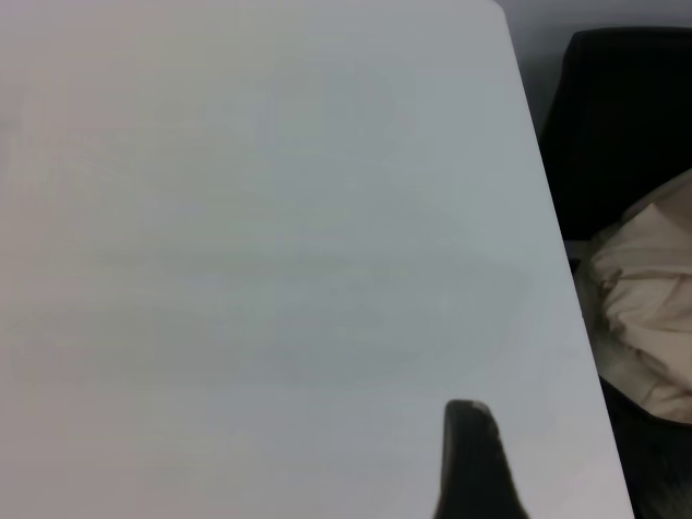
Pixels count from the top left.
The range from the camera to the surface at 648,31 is 82 cm.
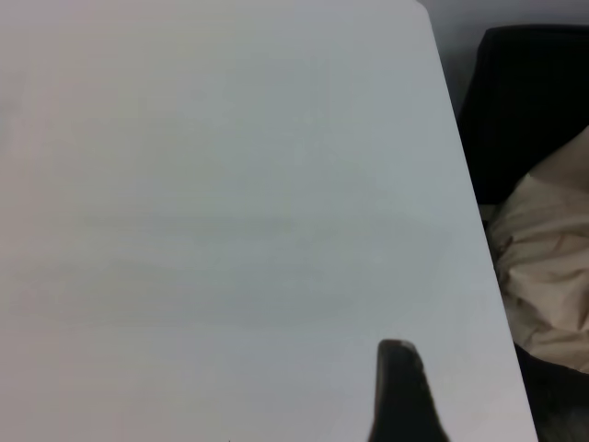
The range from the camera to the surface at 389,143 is 61 cm.
